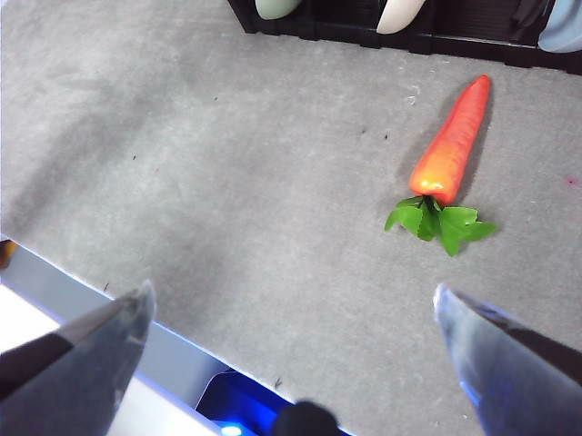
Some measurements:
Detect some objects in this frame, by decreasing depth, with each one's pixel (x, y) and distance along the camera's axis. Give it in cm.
1. black dish rack: [478, 29]; 40.7 cm
2. orange toy carrot: [436, 180]; 33.3 cm

